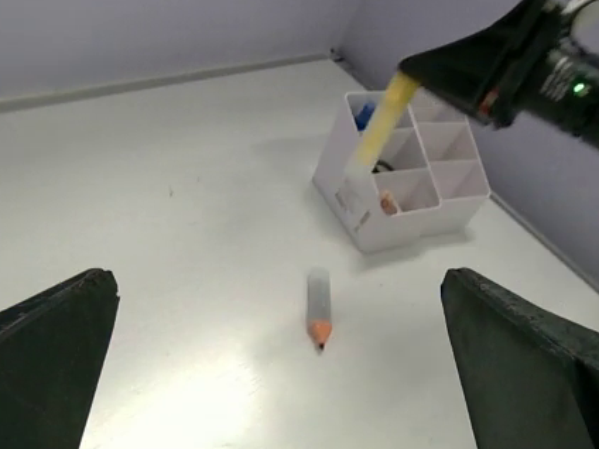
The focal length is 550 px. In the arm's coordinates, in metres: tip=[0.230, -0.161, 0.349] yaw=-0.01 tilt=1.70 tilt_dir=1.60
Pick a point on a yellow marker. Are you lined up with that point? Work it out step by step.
Yellow marker: at (379, 136)
Where the gripper would land, going straight down: below the picture
Gap right in the picture: about 0.132 m
Gap up in the picture: about 0.330 m
Picture right, in the arm's axes = (cos(yaw), sin(yaw)) = (cos(-0.01), sin(-0.01)) = (1.000, -0.010)
Picture up, in the arm's axes = (-sin(yaw), cos(yaw)) = (0.010, 1.000)
Move = gap right * picture right + gap up * picture up = 0.132 * (1.000, -0.010) + 0.330 * (0.010, 1.000) = (0.135, 0.329) m
New position = tip + move = (0.230, -0.161) + (0.135, 0.329) = (0.365, 0.168) m
Length of the move = sqrt(0.135^2 + 0.329^2) = 0.356 m
Lined up (within 0.02 m)? 0.356 >= 0.02, so no
